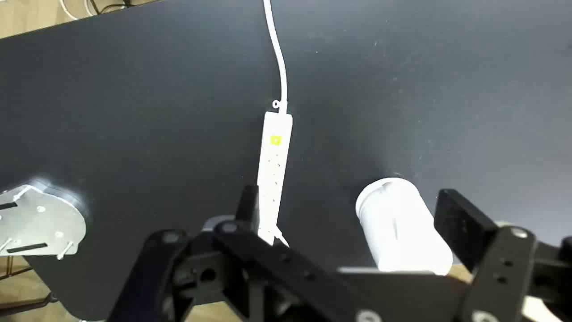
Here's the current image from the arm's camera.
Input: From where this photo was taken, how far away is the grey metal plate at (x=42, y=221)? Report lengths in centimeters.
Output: Close to 68.1 centimeters.
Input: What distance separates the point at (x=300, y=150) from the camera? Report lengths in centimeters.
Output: 64.4 centimeters or so.
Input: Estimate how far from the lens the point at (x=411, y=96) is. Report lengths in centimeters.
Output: It's 59.6 centimeters away.
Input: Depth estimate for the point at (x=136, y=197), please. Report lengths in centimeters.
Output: 68.9 centimeters or so.
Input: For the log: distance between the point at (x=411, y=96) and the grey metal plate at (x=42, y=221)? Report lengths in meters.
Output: Roughly 0.776 meters.
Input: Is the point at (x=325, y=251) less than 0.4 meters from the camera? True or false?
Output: false
